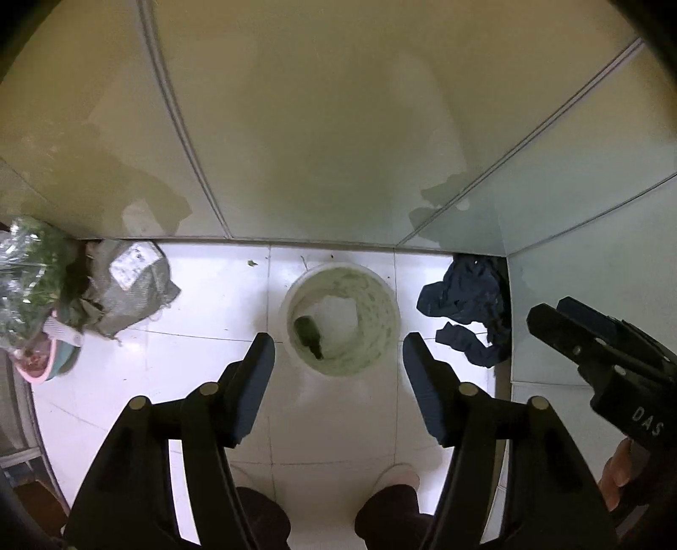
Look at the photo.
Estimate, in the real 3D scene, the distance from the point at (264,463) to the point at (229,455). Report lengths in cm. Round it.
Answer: ~7 centimeters
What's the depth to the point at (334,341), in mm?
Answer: ~498 millimeters
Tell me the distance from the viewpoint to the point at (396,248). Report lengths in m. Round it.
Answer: ~0.59 meters
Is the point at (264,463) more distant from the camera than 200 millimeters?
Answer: Yes
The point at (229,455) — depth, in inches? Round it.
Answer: ~16 inches
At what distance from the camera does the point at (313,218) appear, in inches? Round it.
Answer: ~16 inches
